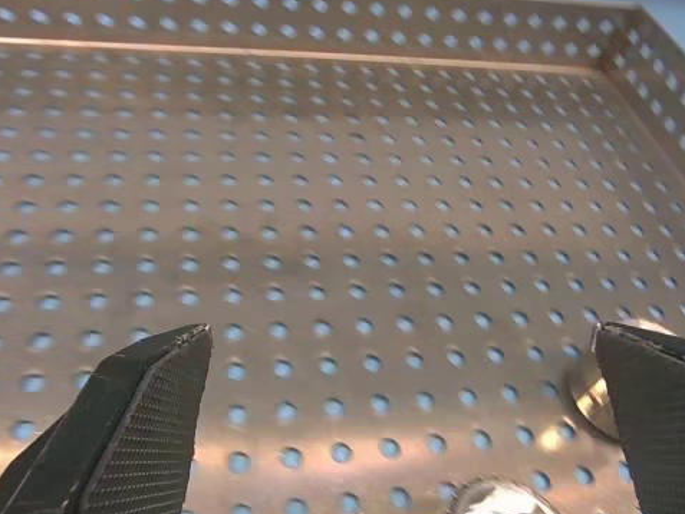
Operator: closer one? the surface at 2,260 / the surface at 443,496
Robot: the surface at 443,496
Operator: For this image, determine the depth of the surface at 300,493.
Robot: 6.7 in
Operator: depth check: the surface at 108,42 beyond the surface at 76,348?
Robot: yes
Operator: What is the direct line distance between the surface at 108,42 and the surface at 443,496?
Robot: 11.0 in
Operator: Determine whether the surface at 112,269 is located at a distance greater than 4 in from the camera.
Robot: yes
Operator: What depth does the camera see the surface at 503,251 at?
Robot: 10.1 in
